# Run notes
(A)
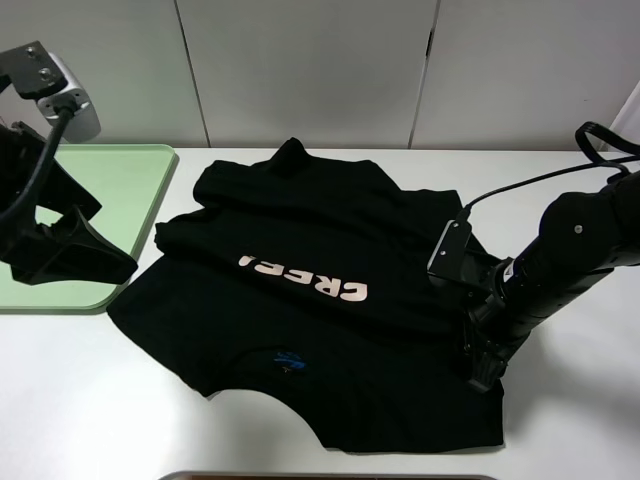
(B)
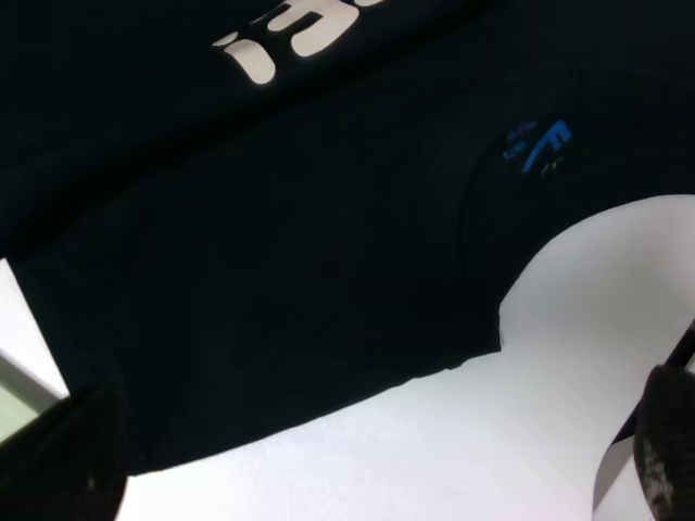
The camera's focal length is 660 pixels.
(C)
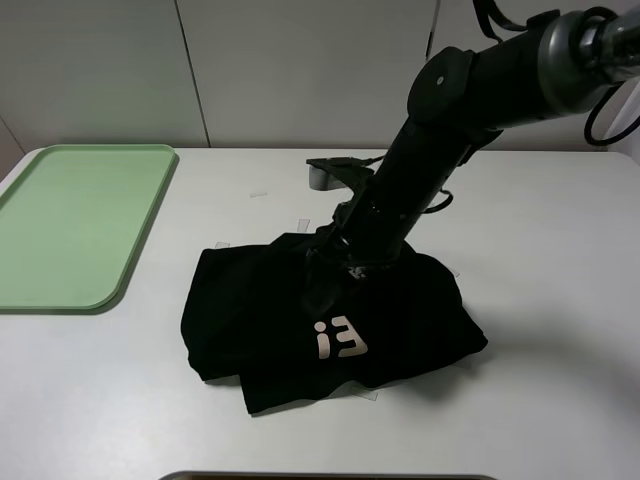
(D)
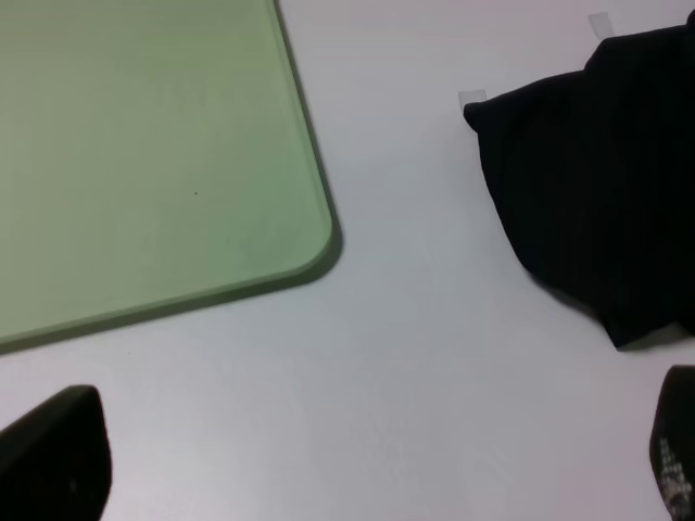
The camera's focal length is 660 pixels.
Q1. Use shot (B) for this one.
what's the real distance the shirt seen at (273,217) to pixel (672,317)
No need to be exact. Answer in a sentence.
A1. The segment joining the shirt seen at (273,217) and pixel (672,317) has a length of 203 mm.

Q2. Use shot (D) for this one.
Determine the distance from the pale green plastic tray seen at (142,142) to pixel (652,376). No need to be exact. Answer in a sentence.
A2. The segment joining the pale green plastic tray seen at (142,142) and pixel (652,376) has a length of 347 mm.

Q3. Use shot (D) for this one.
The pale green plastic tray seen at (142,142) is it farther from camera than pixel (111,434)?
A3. yes

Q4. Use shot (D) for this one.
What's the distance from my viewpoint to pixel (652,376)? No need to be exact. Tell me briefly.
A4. Measured from the camera, pixel (652,376) is 366 mm away.

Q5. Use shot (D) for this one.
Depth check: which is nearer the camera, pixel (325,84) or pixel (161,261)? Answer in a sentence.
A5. Looking at pixel (325,84) and pixel (161,261), the camera sits closer to pixel (161,261).

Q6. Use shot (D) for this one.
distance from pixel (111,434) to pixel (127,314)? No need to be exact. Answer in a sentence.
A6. Taking depth into account, pixel (111,434) and pixel (127,314) are 307 mm apart.

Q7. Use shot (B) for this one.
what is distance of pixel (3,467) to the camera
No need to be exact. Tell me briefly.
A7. The range from the camera to pixel (3,467) is 92 mm.

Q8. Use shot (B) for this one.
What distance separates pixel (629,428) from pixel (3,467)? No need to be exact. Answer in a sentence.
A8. The actual distance between pixel (629,428) and pixel (3,467) is close to 306 mm.

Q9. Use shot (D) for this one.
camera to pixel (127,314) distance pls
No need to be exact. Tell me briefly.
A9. Measured from the camera, pixel (127,314) is 391 mm away.

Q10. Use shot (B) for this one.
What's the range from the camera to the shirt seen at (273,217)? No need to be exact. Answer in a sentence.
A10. Measured from the camera, the shirt seen at (273,217) is 307 mm away.

